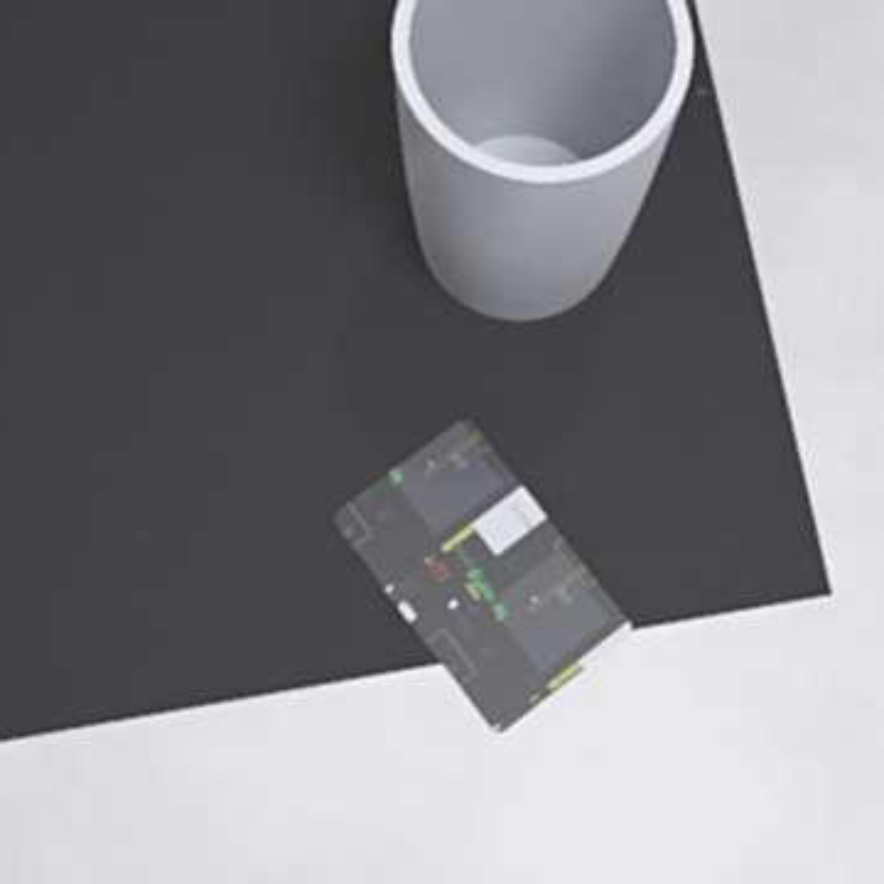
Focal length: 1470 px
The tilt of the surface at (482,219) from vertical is 1°.
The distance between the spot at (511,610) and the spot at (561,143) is 15.5 centimeters.
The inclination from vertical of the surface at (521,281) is 3°.
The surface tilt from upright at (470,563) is 90°.
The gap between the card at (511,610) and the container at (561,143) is 3.6 centimeters.
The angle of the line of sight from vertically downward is 13°.
